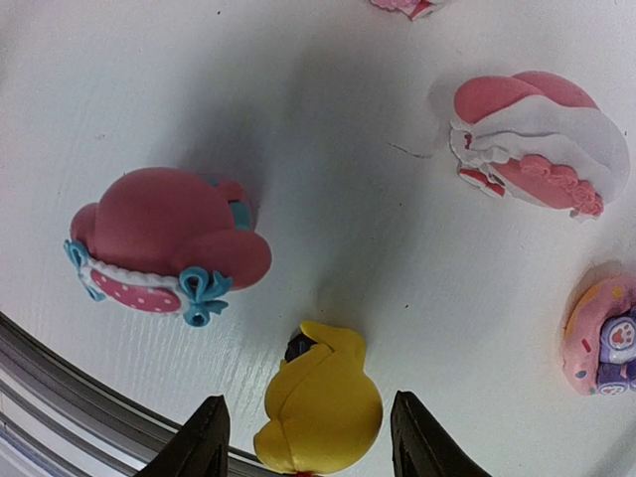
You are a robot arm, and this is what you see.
Q: checking depth order, pixel x=270, y=278 or pixel x=265, y=431 nearer the camera?
[A] pixel x=265, y=431
[B] pixel x=270, y=278
A: [A]
Q: checking depth order, pixel x=105, y=235 or pixel x=377, y=59 nearer the camera?
[A] pixel x=105, y=235
[B] pixel x=377, y=59
A: [A]
Q: checking depth order, the small yellow toy at x=323, y=407 or pixel x=586, y=359 nearer the camera?
[A] pixel x=586, y=359
[B] the small yellow toy at x=323, y=407
A: [B]
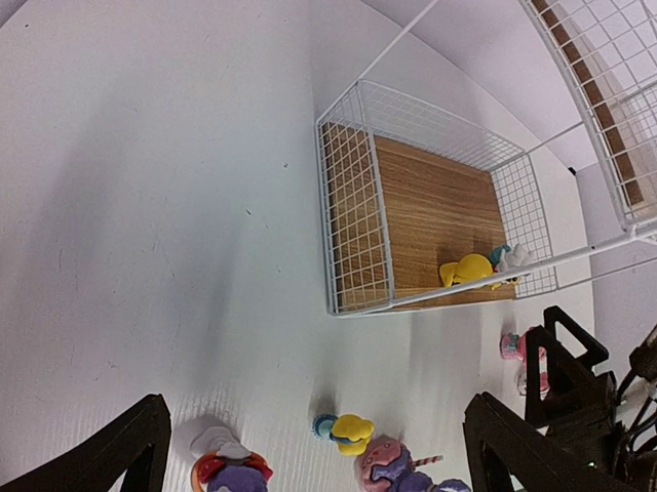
Q: checking depth order, pixel x=315, y=333 or the small yellow toy at x=349, y=433 nearer the camera?
[A] the small yellow toy at x=349, y=433
[B] pixel x=315, y=333
A: [A]
Q: checking depth order, the purple bunny at x=395, y=465 or pixel x=207, y=31 nearer the camera?
[A] pixel x=207, y=31
[B] the purple bunny at x=395, y=465
A: [B]
Q: checking depth order, pixel x=439, y=318 or pixel x=449, y=155 nearer the camera?
[A] pixel x=439, y=318
[B] pixel x=449, y=155
A: [A]
